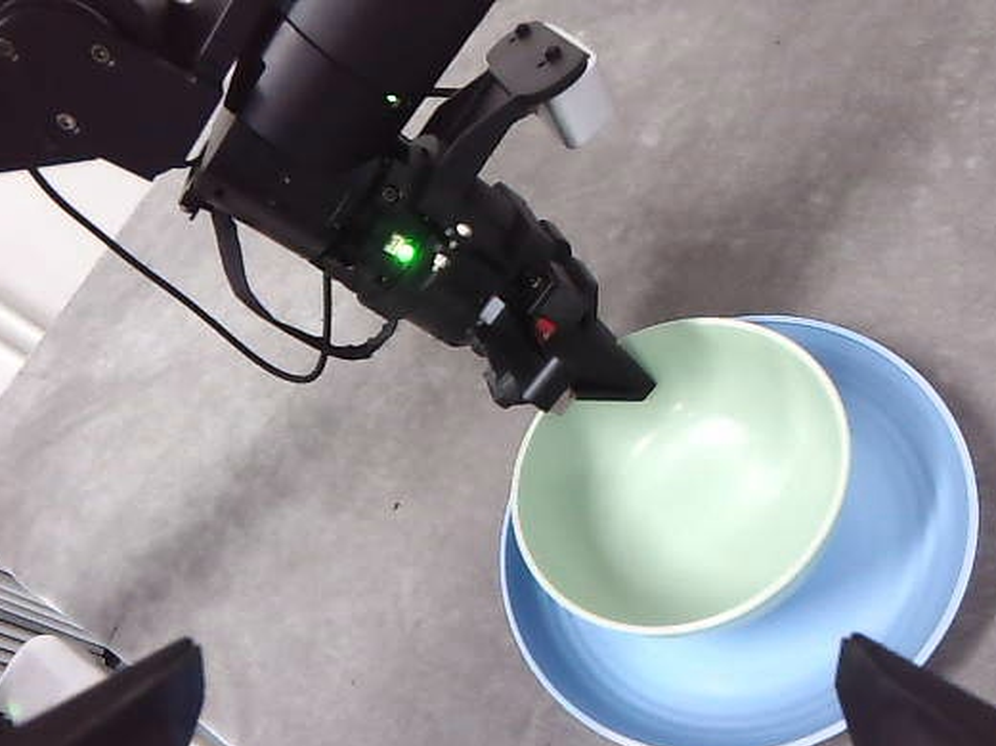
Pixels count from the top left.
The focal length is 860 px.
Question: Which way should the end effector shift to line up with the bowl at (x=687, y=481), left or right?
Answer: right

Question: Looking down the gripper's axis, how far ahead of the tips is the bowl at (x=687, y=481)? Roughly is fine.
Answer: 25 cm

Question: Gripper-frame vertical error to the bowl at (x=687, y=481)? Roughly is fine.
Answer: 8 cm down

